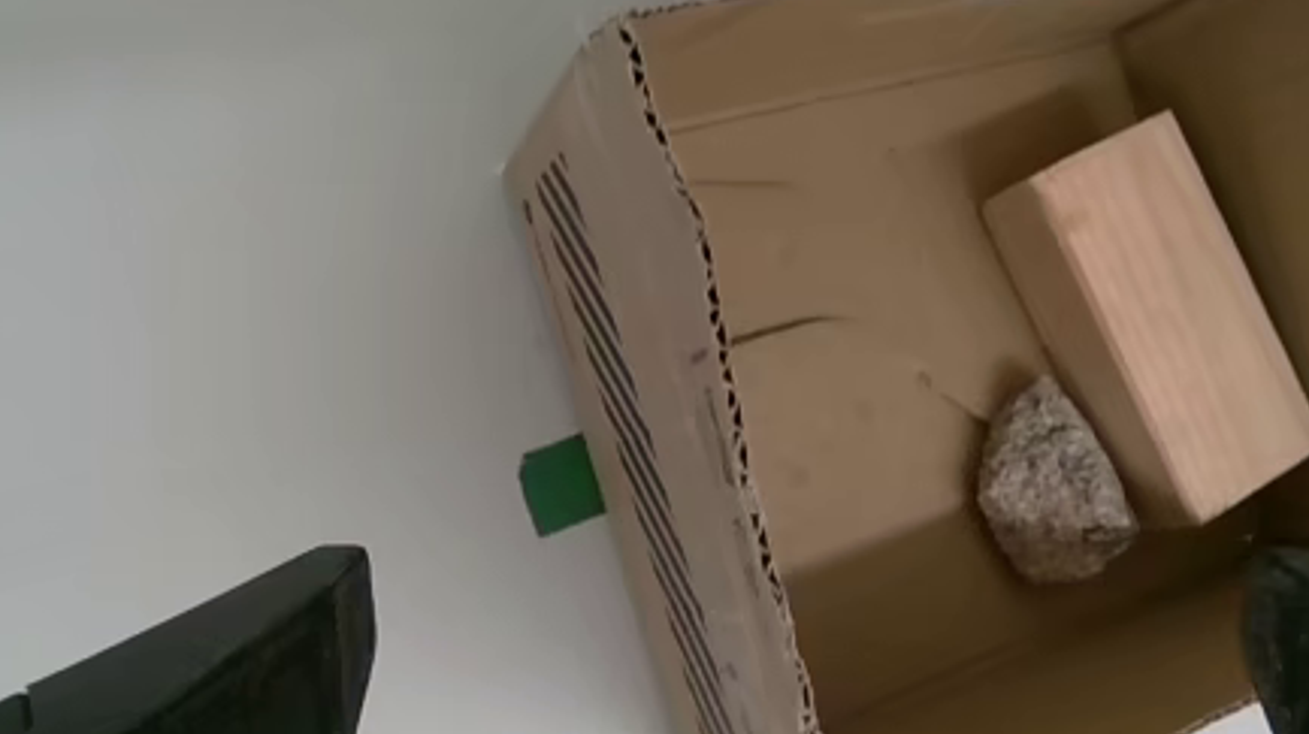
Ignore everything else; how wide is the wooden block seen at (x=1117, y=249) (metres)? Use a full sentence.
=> The wooden block seen at (x=1117, y=249) is approximately 0.067 meters in width.
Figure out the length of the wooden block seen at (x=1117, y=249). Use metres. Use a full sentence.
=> Based on the photo, the length of the wooden block seen at (x=1117, y=249) is estimated at 0.122 meters.
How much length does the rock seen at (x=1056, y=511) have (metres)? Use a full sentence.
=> Based on the photo, the length of the rock seen at (x=1056, y=511) is estimated at 0.059 meters.
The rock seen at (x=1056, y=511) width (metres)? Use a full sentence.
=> The physical width of the rock seen at (x=1056, y=511) comes out to 0.042 meters.
